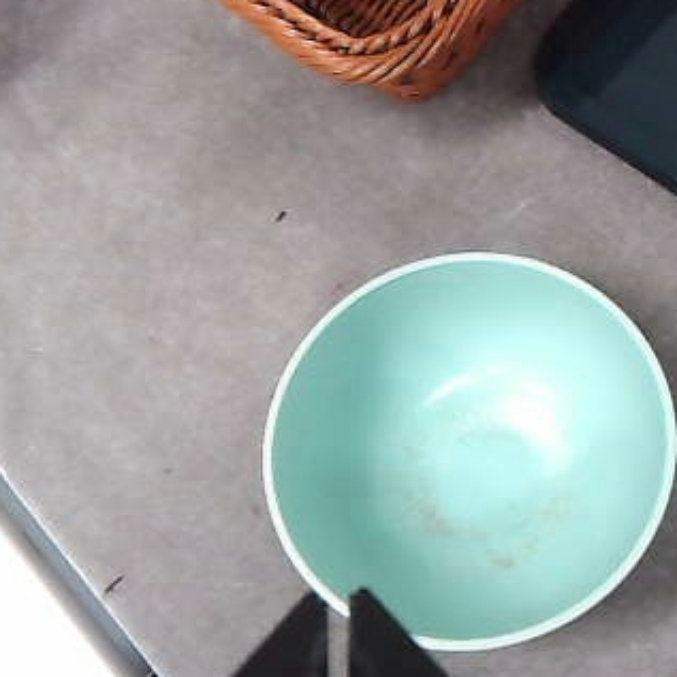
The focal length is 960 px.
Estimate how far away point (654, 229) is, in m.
0.341
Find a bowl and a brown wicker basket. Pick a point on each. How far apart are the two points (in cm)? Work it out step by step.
Bowl: at (470, 432), depth ≈ 33.1 cm
Brown wicker basket: at (404, 41), depth ≈ 32.4 cm
Difference in the image plane ≈ 13.4 cm
Depth difference = 33.1 - 32.4 = 0.7 cm
Distance = √(difference in the image plane² + depth difference²) = √(13.4² + 0.7²) = 13.4 cm
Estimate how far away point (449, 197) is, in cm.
36.9
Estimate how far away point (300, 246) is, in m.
0.381
